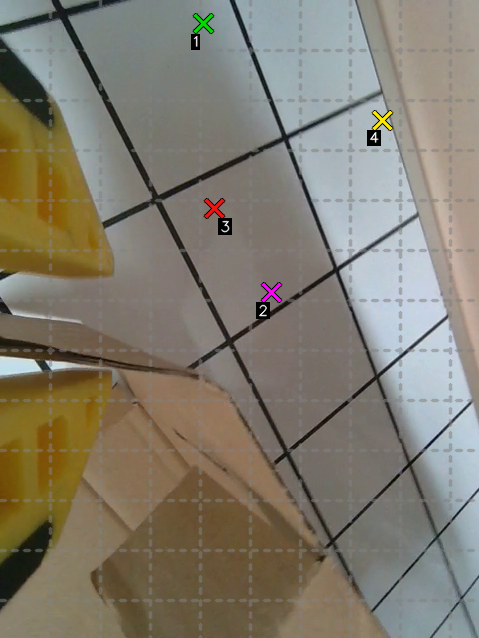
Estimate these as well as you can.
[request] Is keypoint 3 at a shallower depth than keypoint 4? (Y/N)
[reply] Y.
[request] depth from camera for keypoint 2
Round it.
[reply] I'd say 27 centimetres.
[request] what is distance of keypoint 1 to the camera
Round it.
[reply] Around 23 centimetres.
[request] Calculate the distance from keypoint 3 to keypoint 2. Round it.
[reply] The distance is about 7 centimetres.
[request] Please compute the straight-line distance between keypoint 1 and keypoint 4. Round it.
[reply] Roughly 15 centimetres in a straight line.
